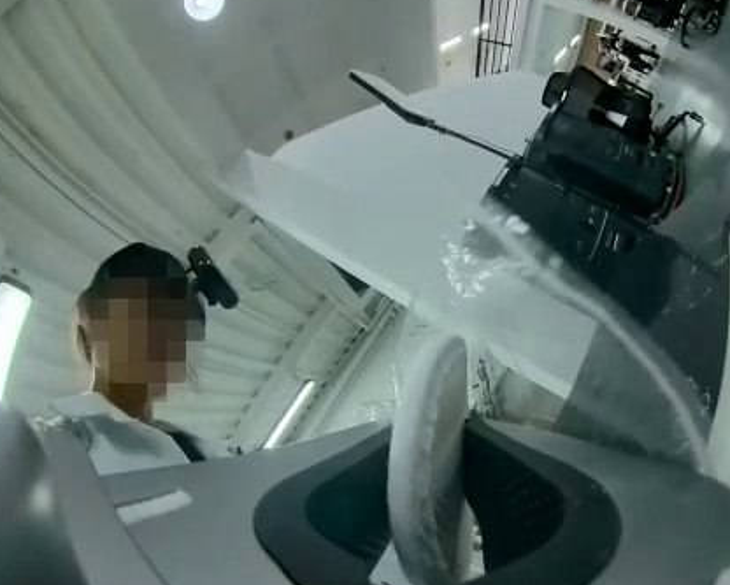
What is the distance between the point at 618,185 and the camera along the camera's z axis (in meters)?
1.009

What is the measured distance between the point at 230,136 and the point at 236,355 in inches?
82.18

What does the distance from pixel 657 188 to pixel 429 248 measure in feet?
4.853

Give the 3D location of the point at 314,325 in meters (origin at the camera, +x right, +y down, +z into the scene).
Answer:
(-0.625, 0.409, 3.368)

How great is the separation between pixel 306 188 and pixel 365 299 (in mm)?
2668

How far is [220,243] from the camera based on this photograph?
1.916 metres

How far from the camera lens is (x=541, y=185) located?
3.328ft

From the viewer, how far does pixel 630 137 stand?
3.574ft

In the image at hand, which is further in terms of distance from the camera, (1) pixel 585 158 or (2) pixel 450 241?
(1) pixel 585 158

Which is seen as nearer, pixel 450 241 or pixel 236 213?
pixel 450 241

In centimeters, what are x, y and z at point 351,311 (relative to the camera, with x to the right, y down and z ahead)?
(-18.0, 25.7, 360.9)

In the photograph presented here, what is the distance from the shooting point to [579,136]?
1165 millimetres

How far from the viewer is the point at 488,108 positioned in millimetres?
2385

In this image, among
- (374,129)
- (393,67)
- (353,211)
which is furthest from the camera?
(393,67)

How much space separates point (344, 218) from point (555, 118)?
156.7 centimetres

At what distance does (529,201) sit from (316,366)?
3487 mm

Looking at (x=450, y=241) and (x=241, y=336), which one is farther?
(x=241, y=336)

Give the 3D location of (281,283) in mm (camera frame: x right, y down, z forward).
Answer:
(-831, -86, 2707)

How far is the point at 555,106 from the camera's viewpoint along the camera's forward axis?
124.3cm

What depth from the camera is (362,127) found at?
8.923ft

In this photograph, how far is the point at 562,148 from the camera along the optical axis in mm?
1199

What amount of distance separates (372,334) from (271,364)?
174.3cm

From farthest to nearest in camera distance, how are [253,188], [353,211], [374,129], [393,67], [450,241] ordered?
[393,67] > [374,129] > [253,188] > [353,211] > [450,241]
